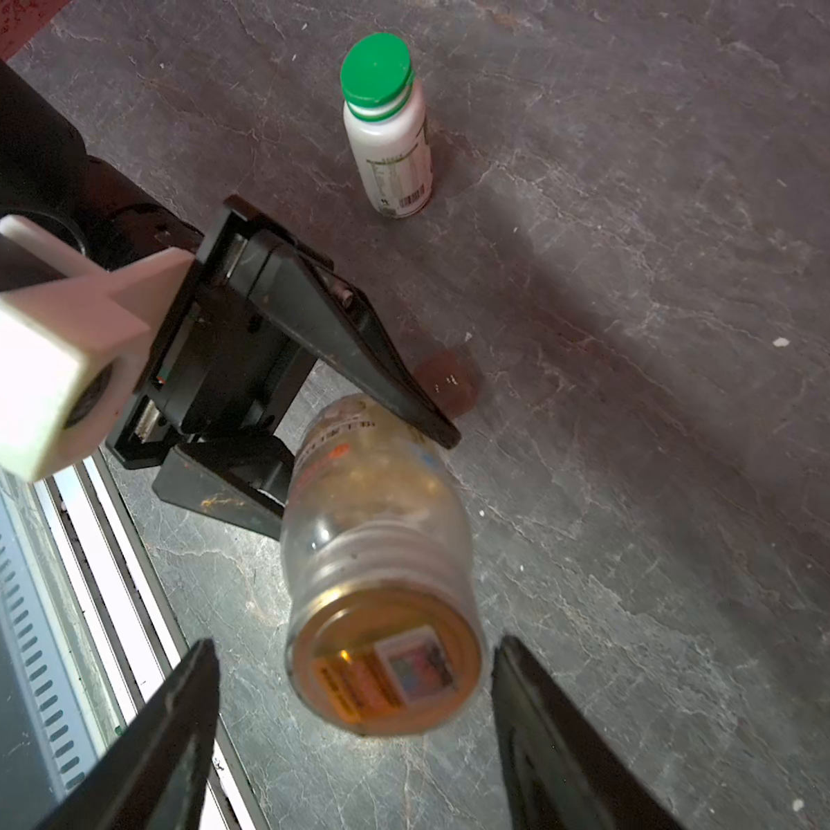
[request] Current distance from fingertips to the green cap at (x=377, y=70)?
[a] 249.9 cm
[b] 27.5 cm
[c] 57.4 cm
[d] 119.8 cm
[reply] [b]
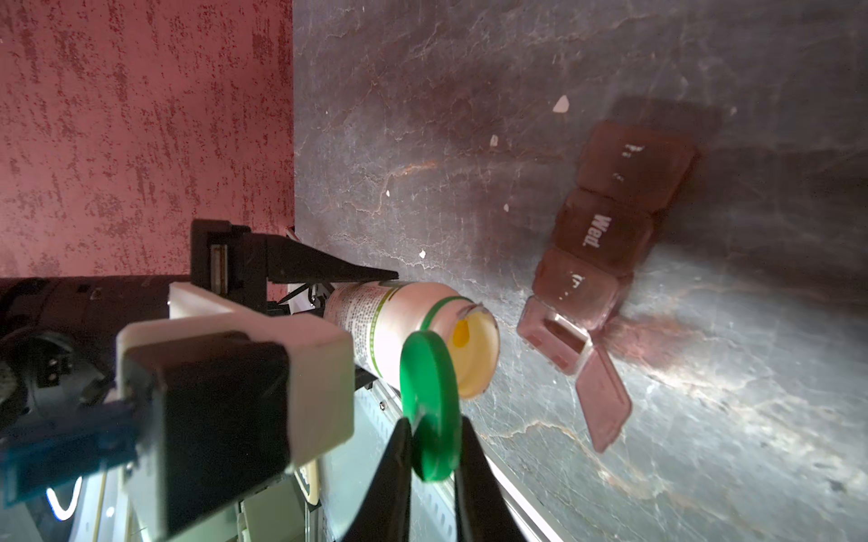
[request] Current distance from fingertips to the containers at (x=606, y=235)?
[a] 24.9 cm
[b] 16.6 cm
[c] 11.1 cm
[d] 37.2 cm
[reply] [c]
